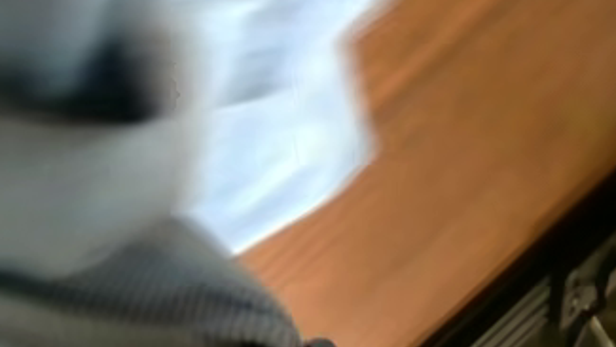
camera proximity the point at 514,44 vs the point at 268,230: the point at 268,230
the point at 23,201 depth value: 0.114 metres
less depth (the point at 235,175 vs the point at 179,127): the point at 179,127
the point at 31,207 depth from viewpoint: 0.115 metres
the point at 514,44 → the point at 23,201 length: 0.192 metres
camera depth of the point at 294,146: 0.166 metres
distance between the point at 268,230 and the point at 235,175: 0.027 metres
